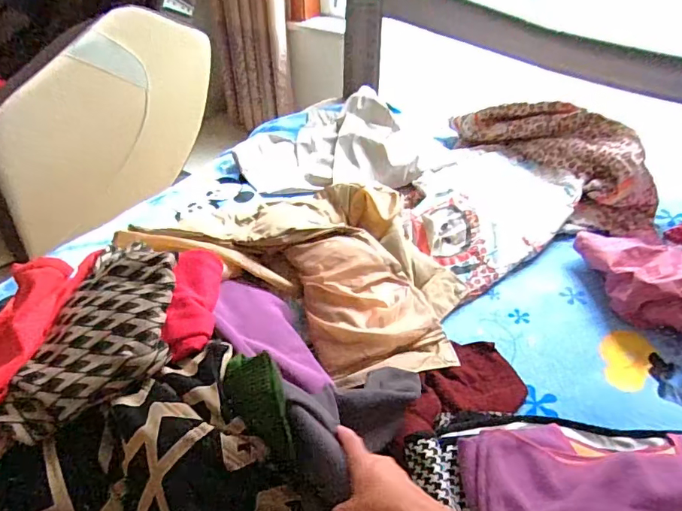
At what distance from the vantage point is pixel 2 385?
23.16 inches

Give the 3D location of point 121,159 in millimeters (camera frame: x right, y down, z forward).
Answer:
(-669, -292, 1434)

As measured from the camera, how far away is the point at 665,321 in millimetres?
836

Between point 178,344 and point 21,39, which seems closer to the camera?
point 178,344

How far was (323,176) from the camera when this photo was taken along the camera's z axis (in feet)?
3.875

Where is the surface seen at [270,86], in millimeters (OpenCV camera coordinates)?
(-313, -744, 2117)

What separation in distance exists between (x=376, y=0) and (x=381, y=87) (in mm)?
248

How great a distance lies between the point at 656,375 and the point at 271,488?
668 millimetres

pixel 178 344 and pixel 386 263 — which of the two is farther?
pixel 386 263

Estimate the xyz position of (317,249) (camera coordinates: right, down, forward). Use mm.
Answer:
(-41, -11, 836)

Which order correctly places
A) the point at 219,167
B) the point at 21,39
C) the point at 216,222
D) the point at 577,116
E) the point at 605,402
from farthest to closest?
the point at 21,39, the point at 219,167, the point at 577,116, the point at 216,222, the point at 605,402

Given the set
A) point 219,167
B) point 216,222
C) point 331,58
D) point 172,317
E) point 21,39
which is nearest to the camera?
point 172,317

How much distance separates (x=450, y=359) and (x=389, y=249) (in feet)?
0.722

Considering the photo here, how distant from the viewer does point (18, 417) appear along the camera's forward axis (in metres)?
0.562

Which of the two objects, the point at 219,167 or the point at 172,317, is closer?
the point at 172,317

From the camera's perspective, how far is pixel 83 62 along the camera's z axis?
1.232 meters

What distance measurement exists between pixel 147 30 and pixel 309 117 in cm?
52.9

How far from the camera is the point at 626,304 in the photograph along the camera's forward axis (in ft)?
2.827

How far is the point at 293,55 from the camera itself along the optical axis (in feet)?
7.062

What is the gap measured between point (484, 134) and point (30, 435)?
1.143m

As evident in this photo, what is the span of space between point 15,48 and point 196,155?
0.878 meters

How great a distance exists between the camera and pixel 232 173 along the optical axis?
1.244 metres

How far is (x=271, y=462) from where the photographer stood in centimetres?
52.7
